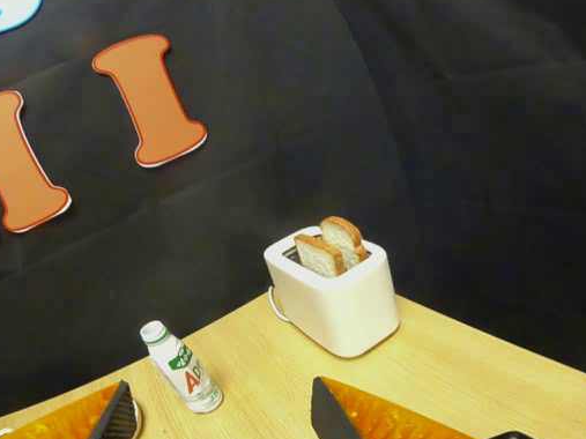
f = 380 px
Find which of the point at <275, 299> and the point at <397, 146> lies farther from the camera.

The point at <397, 146>

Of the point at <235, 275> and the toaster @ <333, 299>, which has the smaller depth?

The toaster @ <333, 299>

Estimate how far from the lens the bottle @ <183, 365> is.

About 0.472 m

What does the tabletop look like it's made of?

It seems to be made of light-coloured wood, or something with a wood-look finish.

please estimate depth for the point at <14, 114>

About 0.553 m

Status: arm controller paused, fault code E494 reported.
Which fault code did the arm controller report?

E494

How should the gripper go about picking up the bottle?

Close gently around the middle of its body and lift it straight up, keeping it upright in case it has something in it.

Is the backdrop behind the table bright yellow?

No, it's black.

